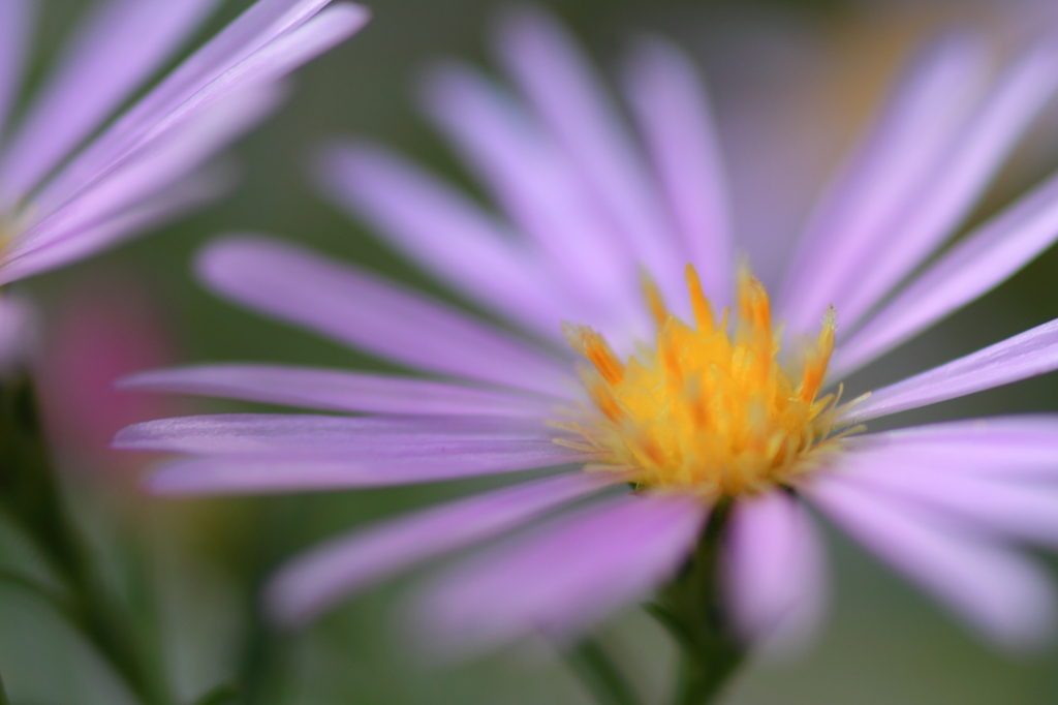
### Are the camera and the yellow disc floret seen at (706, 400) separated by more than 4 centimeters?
yep

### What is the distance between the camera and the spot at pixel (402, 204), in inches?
2.8 inches

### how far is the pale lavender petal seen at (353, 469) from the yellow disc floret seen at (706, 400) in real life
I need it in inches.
0.7 inches

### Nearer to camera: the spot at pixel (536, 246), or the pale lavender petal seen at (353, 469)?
the pale lavender petal seen at (353, 469)

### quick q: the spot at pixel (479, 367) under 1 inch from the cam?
nope

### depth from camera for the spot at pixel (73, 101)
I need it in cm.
6.0 centimeters

